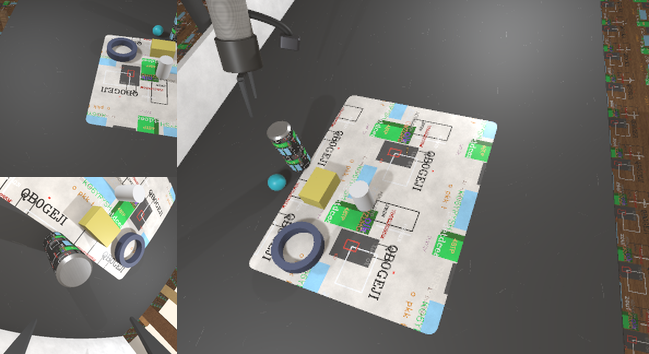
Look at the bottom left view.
From the lens, the block near (100,225) is about 26.4cm away.
In this photo, of the cylinder near (130,193) and the can near (66,260), the more distant one is the cylinder.
Of point (27,269) and point (114,321), the camera is farther from point (114,321).
Looking at point (9,203) and point (132,203), the one further back is point (132,203).
In the comparison between point (91,327) and point (28,315), the closer to the camera is point (28,315).
The scene depth at point (25,253) is 25.4cm.
